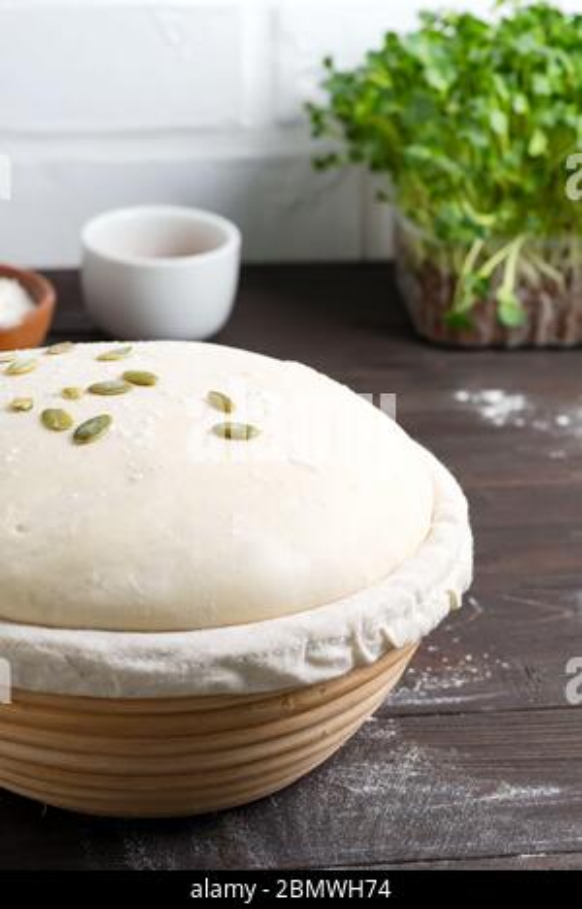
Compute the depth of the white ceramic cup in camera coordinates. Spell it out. Four feet.
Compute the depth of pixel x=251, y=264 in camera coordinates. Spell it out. Five feet.
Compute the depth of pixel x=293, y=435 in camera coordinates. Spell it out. Three feet.
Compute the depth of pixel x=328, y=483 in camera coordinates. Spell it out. Three feet.
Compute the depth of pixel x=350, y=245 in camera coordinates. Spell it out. Five feet.
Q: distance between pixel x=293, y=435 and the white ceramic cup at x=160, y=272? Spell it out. One foot.
